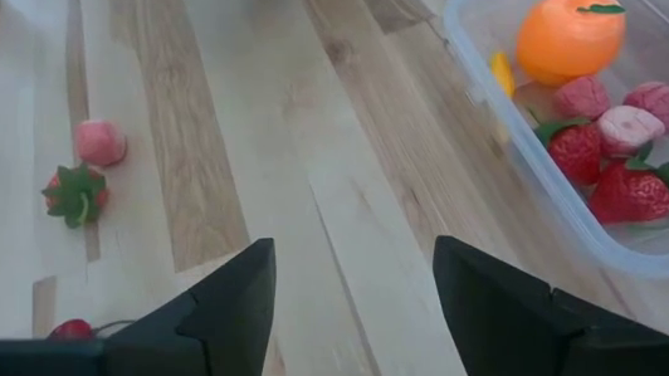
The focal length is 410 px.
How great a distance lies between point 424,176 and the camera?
0.242 meters

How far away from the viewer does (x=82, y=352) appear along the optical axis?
3.4 cm

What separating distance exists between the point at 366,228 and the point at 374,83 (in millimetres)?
103

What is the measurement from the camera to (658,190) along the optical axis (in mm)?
192

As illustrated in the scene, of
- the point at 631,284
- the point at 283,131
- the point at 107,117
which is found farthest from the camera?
the point at 107,117

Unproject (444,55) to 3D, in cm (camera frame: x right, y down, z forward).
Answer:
(7.5, -9.0, 28.0)

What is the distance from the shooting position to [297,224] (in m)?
0.237

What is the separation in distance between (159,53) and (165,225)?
148 mm

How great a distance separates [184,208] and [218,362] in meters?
0.202

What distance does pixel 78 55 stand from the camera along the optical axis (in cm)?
31.9

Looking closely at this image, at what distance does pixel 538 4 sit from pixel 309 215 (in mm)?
175

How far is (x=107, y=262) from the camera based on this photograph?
23.8 cm

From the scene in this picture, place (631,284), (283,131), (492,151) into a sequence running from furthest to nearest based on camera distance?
(283,131), (492,151), (631,284)

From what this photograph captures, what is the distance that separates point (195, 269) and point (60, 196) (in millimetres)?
89

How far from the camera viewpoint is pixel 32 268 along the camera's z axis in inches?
9.50

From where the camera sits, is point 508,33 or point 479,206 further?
point 508,33

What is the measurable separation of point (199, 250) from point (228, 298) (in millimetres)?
177

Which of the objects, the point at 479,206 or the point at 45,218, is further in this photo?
the point at 45,218

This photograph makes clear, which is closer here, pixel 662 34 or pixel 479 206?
pixel 479 206

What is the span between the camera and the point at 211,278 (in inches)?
3.12

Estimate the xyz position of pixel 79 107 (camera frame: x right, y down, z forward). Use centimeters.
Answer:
(-19.0, -6.0, 29.5)

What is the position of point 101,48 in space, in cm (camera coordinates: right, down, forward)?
(-19.0, -11.3, 32.1)

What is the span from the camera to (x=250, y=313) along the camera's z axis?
0.078 meters
